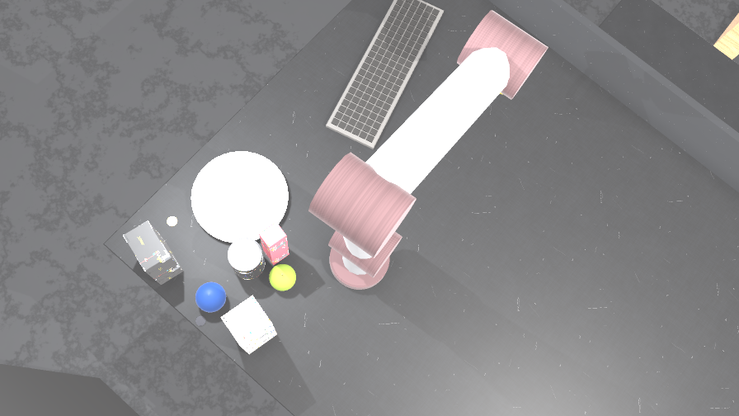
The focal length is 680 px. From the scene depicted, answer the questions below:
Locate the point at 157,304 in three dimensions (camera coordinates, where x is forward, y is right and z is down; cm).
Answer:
(240.4, -74.7, 33.8)

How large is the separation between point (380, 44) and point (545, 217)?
1.974 feet

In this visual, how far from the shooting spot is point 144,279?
1546mm

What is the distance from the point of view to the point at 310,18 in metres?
2.77

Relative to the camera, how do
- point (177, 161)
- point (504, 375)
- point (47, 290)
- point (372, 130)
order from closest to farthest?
point (504, 375)
point (372, 130)
point (47, 290)
point (177, 161)

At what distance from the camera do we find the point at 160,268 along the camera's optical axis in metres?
1.44

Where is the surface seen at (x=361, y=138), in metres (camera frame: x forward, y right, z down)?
(1.671, -0.019, -0.171)

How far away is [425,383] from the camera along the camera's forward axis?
1.53 metres

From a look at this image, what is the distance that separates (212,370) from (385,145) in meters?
1.61

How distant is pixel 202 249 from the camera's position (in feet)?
5.17

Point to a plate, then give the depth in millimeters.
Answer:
[239, 196], 1615 millimeters

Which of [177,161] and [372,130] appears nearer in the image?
[372,130]

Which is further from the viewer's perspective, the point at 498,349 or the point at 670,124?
the point at 670,124

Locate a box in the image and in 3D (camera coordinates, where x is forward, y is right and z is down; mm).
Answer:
(152,252), at (1402, -444, 92)

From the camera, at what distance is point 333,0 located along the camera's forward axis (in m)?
2.81

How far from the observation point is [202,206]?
1591mm

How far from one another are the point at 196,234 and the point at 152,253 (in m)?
0.19

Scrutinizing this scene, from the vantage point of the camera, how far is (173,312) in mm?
2401

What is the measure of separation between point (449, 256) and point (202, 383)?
1.16 metres
